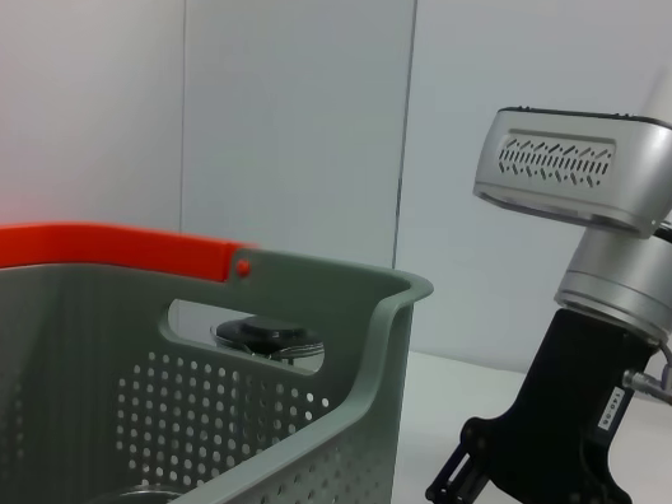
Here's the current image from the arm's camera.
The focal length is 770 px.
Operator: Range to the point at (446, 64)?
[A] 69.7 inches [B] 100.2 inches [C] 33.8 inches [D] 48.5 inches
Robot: C
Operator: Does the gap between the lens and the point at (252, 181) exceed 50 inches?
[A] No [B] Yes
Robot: A
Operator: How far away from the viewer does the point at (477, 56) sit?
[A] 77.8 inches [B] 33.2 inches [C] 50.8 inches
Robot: B
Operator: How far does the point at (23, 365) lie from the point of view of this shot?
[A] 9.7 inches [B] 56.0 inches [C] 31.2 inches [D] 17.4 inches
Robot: D
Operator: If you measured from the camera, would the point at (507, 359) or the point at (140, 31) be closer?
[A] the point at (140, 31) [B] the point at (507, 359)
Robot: A
